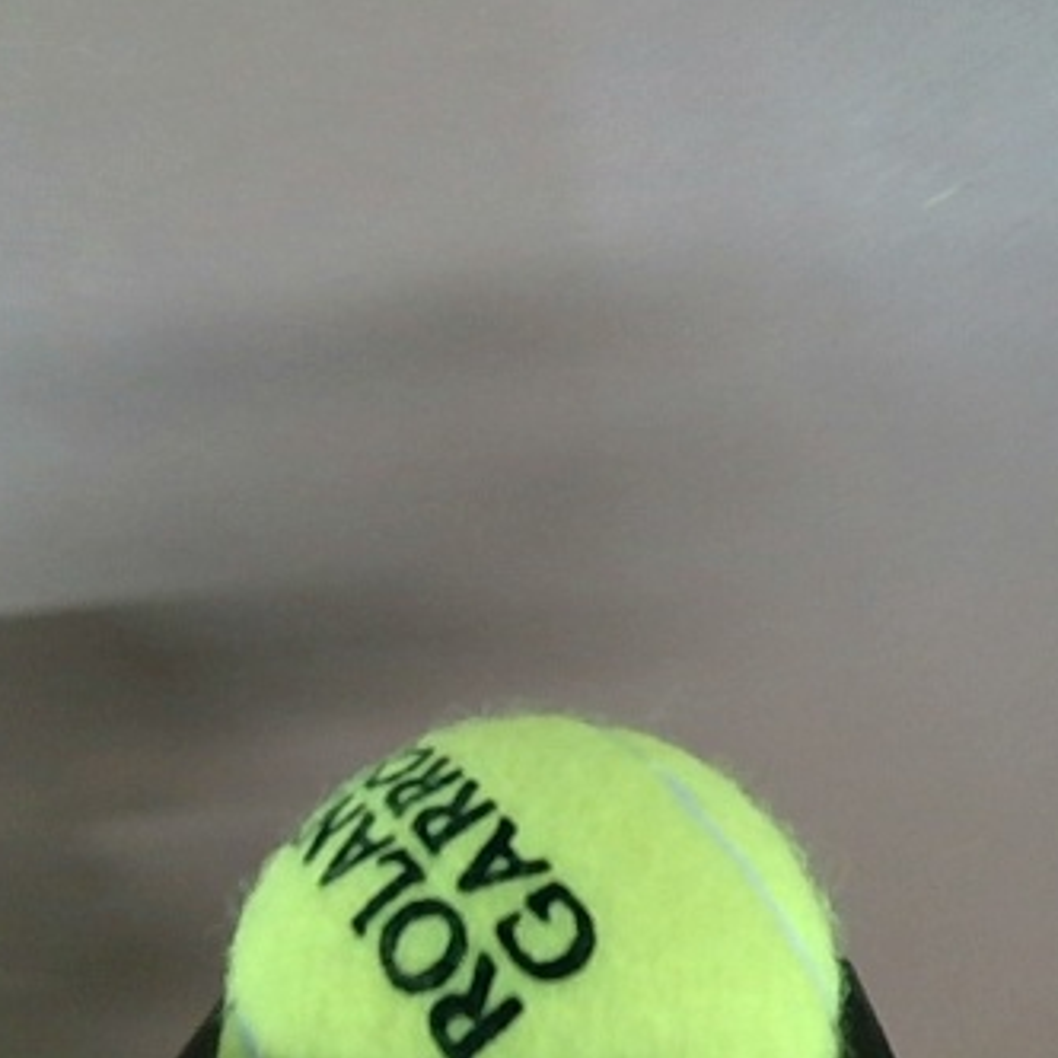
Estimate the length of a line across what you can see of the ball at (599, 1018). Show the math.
True size ~ 5.8 cm
Edges: (224, 1018), (836, 1018)
Size in pixels = 836 - 224 = 612 px
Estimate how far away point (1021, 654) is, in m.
0.41
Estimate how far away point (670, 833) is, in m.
0.12
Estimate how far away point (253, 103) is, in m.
0.38
